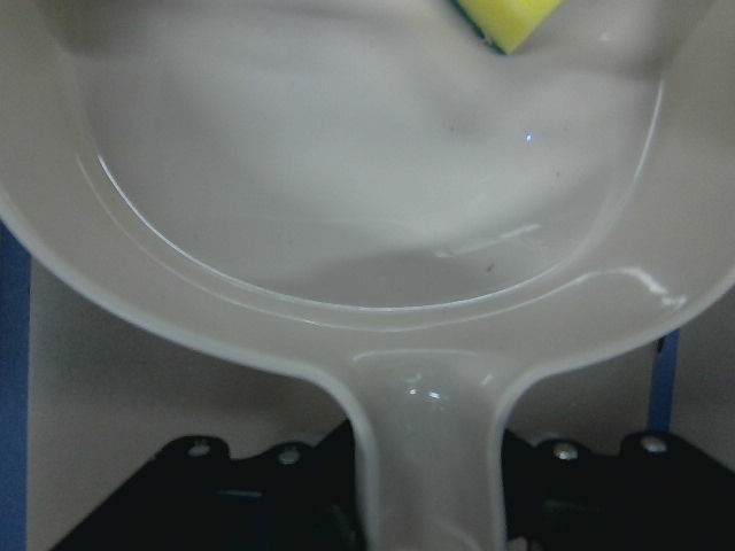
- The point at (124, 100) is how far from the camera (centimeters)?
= 16.4
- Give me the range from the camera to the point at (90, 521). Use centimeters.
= 8.2
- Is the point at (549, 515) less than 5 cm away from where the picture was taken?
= No.
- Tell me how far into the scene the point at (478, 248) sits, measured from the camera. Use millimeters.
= 187
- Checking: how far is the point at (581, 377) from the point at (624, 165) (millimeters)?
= 82
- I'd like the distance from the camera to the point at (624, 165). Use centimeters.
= 18.8
